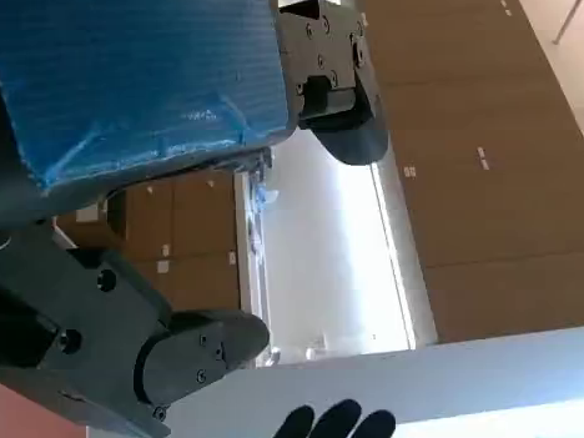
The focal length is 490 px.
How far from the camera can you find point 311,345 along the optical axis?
2.06m

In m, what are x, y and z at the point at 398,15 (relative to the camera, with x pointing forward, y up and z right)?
(2.511, 1.019, 0.538)

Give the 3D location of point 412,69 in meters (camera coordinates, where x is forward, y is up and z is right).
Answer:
(2.317, 0.696, 0.563)

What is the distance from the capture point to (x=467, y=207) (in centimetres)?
192.0

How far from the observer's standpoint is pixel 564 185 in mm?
1942

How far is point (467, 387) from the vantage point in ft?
2.99

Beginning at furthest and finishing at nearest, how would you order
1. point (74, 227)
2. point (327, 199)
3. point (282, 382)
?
point (327, 199)
point (74, 227)
point (282, 382)

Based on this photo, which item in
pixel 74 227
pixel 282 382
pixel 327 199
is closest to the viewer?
pixel 282 382

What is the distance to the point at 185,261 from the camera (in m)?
1.90

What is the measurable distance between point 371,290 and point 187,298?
2.706 ft

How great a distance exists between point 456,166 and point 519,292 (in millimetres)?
586

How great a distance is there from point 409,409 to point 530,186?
1380mm

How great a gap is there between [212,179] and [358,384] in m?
1.34

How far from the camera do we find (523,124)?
2.12 meters

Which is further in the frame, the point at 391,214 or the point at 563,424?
the point at 391,214

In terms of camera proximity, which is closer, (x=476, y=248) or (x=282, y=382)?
(x=282, y=382)

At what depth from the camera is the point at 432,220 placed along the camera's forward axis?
1.91m

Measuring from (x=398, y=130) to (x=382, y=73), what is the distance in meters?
0.35

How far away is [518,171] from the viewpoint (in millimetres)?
1991

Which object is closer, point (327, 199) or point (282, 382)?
point (282, 382)

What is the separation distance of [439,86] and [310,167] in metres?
0.73

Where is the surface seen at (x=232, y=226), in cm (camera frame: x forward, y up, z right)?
(198.0, -3.3, -23.7)

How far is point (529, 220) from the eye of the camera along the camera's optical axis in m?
1.87
